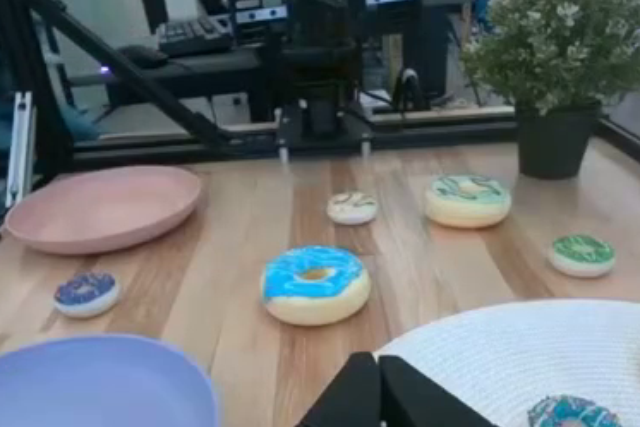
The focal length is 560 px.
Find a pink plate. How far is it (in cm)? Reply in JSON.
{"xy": [108, 208], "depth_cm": 61.8}
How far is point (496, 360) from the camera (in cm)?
35.7
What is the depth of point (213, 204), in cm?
62.0
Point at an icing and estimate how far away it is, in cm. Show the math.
Pixel: (314, 270)
Edges: (264, 273), (360, 270)
Span in pixels = sqrt((360 - 264)^2 + (273 - 270)^2) = 96 px
Physical span ≈ 7.2 cm
Depth = focal length * physical span / span in pixels = 560 * 7.2 / 96 = 42.0 cm
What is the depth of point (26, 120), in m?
0.68
